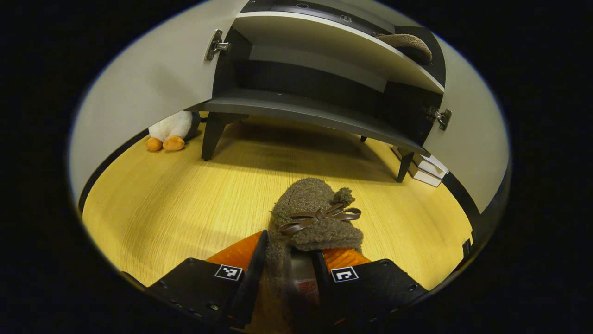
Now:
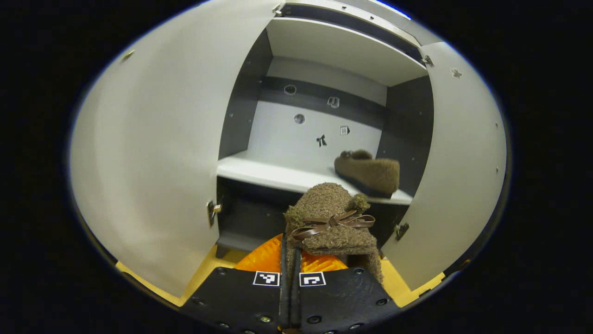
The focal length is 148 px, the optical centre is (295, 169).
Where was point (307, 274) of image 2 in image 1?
on the gripper
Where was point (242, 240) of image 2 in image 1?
[255, 102]
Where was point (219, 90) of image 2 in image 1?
out of view
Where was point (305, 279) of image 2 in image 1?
on the gripper
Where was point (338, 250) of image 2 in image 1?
on the gripper
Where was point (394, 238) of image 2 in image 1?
[432, 128]
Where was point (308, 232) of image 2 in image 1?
on the gripper
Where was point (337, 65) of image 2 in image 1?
out of view
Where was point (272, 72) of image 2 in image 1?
out of view
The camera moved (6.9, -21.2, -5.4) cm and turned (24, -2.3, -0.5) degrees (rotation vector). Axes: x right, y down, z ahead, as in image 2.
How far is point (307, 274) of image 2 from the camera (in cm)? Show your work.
Same point in image 1: it moves with the camera, so can't triangulate
Depth: about 6.4 cm
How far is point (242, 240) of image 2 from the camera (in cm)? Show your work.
Same point in image 1: (255, 102)
Lens distortion: too large to triangulate
Depth: about 29.3 cm
